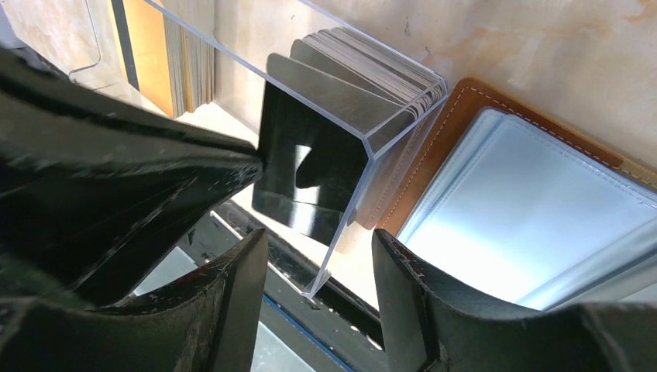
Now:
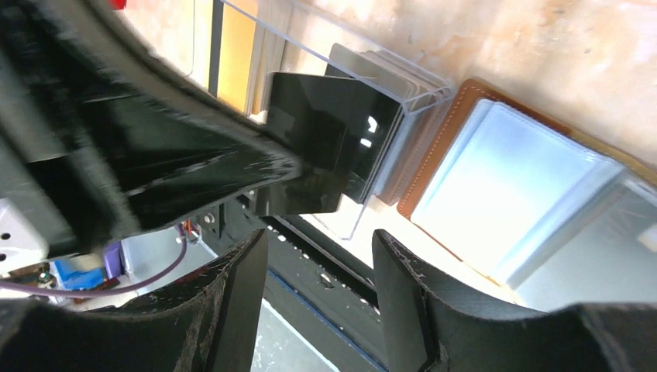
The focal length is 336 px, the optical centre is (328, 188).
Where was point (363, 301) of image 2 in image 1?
[354, 328]
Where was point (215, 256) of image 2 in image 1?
[190, 259]
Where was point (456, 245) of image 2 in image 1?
hidden
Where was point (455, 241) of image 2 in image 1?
hidden
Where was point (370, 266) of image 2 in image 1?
[360, 296]
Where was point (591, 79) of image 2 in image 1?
out of view
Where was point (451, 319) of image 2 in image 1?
on the gripper
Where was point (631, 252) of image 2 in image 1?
out of view
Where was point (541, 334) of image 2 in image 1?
on the gripper
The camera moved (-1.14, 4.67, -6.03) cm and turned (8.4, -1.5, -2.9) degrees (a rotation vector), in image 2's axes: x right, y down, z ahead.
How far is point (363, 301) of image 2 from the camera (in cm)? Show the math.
Match in image 1: (354, 328)
Lens distortion: small
Corrected for the turn = (354, 328) rotated by (-8.4, 1.5, 2.9) degrees = (356, 392)
Parallax in y = 392 − 301 = 91 px
Pixels from centre = 392 − 188 = 204 px
Depth = (focal length × move down − pixels from centre × move ahead) / parallax = (336 × 4.67 − 204 × (-6.03)) / 91 = (1569.12 − (-1230.12)) / 91 = 2799.24 / 91 = 30.8 cm
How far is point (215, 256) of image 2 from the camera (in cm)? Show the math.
Match in image 1: (190, 259)
Lens distortion: small
Corrected for the turn = (190, 259) rotated by (-8.4, 1.5, 2.9) degrees = (190, 304)
Parallax in y = 304 − 256 = 48 px
Pixels from centre = 304 − 188 = 116 px
Depth = (focal length × move down − pixels from centre × move ahead) / parallax = (336 × 4.67 − 116 × (-6.03)) / 48 = (1569.12 − (-699.48)) / 48 = 2268.6 / 48 = 47.3 cm
